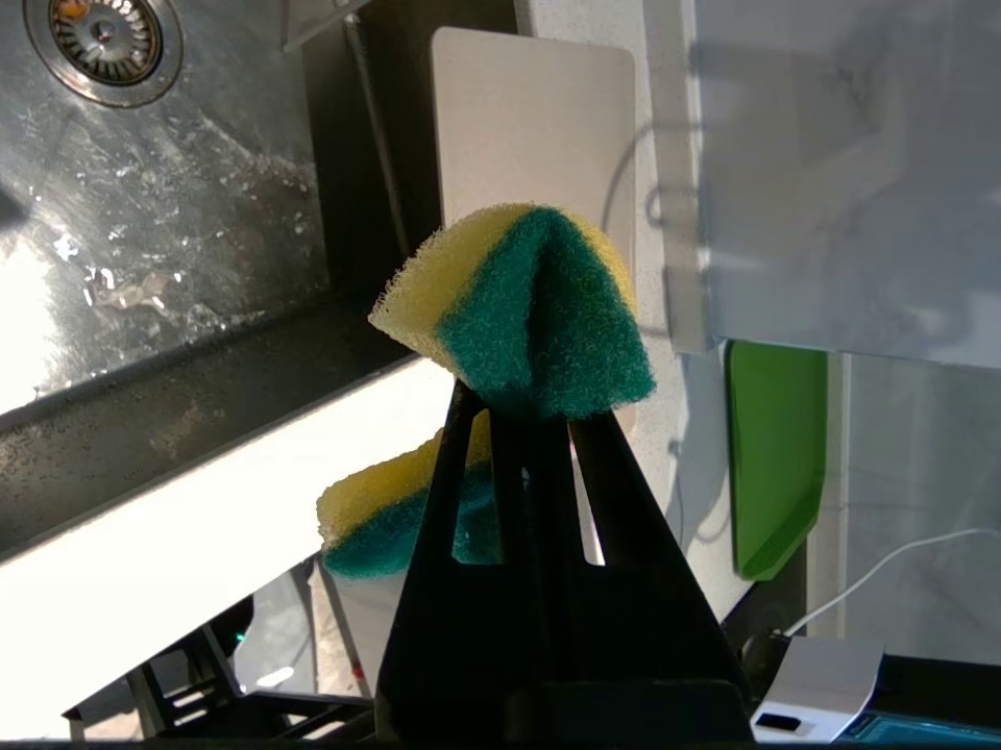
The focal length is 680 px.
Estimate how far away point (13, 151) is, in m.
0.50
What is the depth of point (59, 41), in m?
0.51
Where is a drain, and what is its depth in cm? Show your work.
Position in the image: (106, 40)
Edge pixels: (38, 53), (180, 53)
Size in pixels = 180 − 38 = 142 px
Real size ≈ 10.6 cm
Distance from the camera = focal length × real size / size in pixels = 680 × 10.6 / 142 = 50.8 cm
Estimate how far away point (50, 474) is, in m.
0.44
